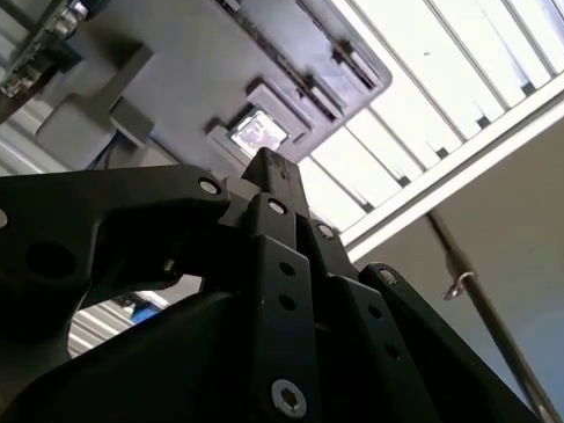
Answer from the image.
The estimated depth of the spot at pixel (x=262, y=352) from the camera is 0.07m.
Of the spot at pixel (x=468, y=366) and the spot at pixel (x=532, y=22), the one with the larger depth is the spot at pixel (x=532, y=22).
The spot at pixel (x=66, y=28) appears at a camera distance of 0.25m.
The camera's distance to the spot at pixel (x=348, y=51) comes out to 0.33m.
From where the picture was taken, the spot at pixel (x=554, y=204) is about 1.31m away.
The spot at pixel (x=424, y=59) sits 0.35m from the camera.
